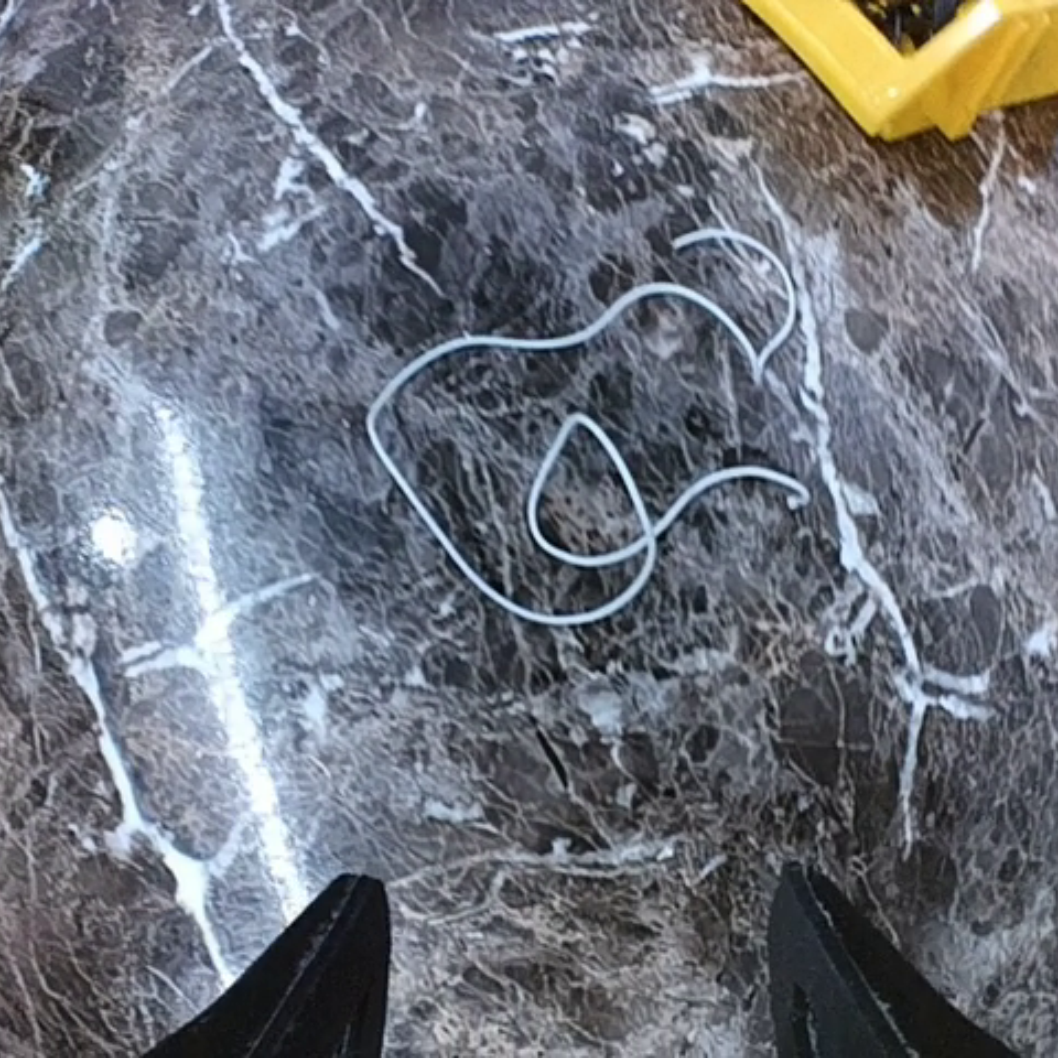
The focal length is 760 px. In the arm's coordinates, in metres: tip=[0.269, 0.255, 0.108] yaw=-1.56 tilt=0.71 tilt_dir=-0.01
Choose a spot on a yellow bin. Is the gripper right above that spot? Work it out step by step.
Yellow bin: at (1006, 54)
Going straight down, the gripper lands at: (571, 826)
Offset right in the image ≈ 0.148 m
Offset up in the image ≈ 0.235 m
Image right, in the arm's axes = (cos(yaw), sin(yaw)) = (cos(-1.56), sin(-1.56)) = (0.011, -1.000)
Image up, in the arm's axes = (-sin(yaw), cos(yaw)) = (1.000, 0.011)
Move = offset right × image right + offset up × image up = 0.148 × (0.011, -1.000) + 0.235 × (1.000, 0.011) = (0.237, -0.145) m
Target = tip + move = (0.269, 0.255) + (0.237, -0.145) = (0.506, 0.110) m
Distance to move = √(0.237² + (-0.145)²) = 0.278 m
Lined up (within 0.02 m)? 0.278 ≥ 0.02, so no
